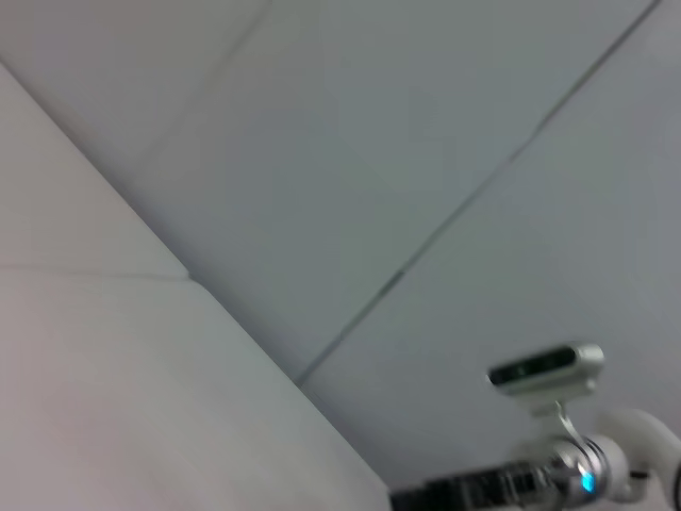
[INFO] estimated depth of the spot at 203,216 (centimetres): 95.8
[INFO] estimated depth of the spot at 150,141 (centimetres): 98.2
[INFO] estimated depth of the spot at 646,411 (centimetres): 79.0
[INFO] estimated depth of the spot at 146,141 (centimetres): 98.3
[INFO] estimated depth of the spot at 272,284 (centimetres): 92.7
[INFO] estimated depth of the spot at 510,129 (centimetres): 84.0
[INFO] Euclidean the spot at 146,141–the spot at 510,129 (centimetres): 53.0
